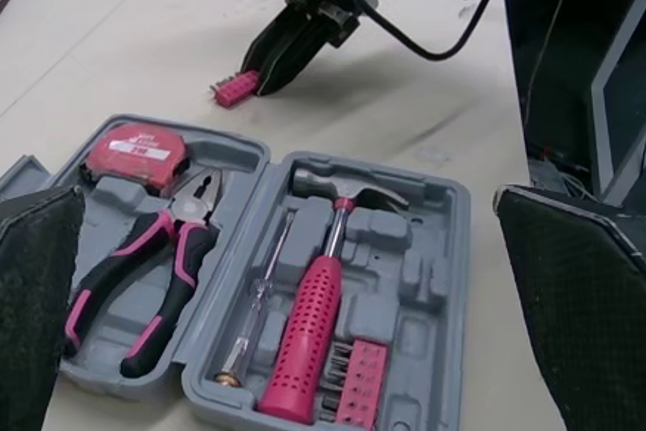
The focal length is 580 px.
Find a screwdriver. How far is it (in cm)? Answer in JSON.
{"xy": [233, 371], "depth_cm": 26.3}
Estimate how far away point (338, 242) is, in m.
0.34
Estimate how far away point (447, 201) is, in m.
0.37
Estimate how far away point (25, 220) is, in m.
0.08
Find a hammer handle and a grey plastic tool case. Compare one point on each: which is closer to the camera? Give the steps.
Hammer handle: pixel (306, 344), depth ≈ 27.2 cm
Grey plastic tool case: pixel (403, 259), depth ≈ 33.3 cm
Depths: 27.2 < 33.3
Closer: hammer handle
